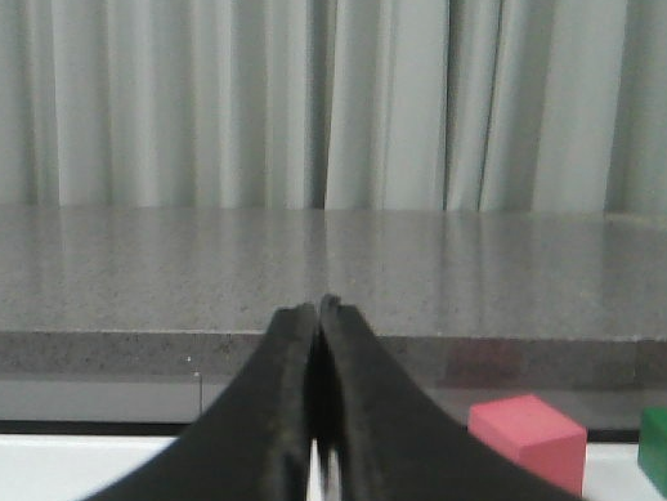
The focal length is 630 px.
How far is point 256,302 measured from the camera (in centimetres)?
62.9

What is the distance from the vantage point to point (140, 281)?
69.2cm

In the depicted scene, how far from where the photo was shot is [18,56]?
3.674 feet

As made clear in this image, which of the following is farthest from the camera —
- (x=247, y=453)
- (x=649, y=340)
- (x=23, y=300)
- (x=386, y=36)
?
(x=386, y=36)

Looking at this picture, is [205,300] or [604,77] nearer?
[205,300]

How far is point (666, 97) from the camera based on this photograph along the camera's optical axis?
1.172m

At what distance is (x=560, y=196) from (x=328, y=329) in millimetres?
1171

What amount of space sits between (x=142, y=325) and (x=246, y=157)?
0.653 m

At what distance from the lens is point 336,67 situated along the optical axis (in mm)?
1112

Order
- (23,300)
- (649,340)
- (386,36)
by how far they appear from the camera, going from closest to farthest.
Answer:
(649,340), (23,300), (386,36)

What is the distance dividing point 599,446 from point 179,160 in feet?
2.842

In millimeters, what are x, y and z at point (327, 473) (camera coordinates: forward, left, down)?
(104, 1, 35)

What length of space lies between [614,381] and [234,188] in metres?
0.770

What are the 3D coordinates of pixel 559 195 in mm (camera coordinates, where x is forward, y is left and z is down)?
(1198, -423, -105)

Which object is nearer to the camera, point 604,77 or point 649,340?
point 649,340

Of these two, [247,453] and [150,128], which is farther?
[150,128]

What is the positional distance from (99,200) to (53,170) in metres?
0.099

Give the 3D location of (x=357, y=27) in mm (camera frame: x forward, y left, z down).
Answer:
(1104, -43, -397)

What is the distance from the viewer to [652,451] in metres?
0.523

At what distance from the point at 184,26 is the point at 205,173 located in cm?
27.2

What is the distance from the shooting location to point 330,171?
1156 mm

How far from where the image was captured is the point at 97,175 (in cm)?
117.9

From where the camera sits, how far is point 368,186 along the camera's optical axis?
1193 mm
